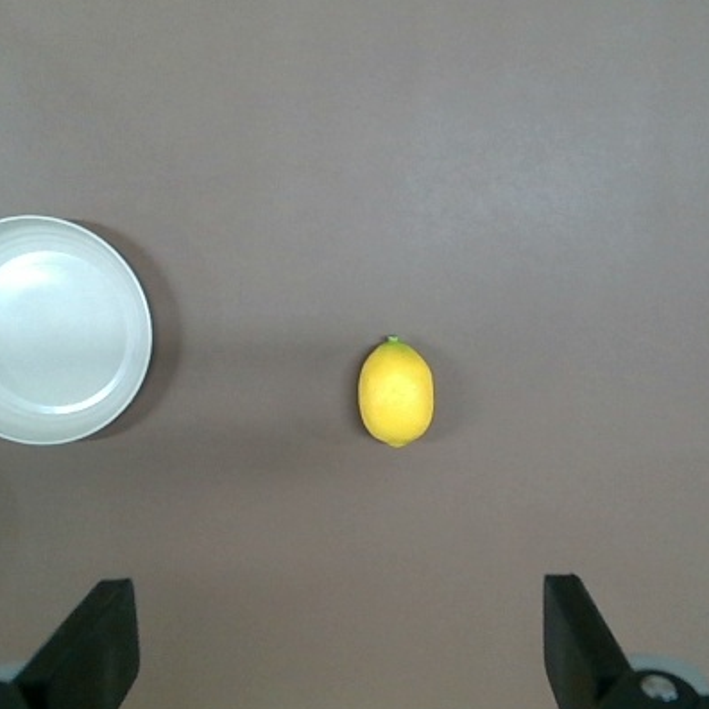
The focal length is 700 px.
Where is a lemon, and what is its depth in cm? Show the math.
Position in the image: (396, 389)
Endpoints: (395, 337), (395, 446)
Apparent size = 446 - 337 = 109 px
Actual size ≈ 9.0 cm
Depth = focal length × actual size / apparent size = 700 × 9.0 / 109 = 57.8 cm
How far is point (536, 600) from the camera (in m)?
0.643
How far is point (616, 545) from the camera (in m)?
0.636
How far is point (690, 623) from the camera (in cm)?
64.5
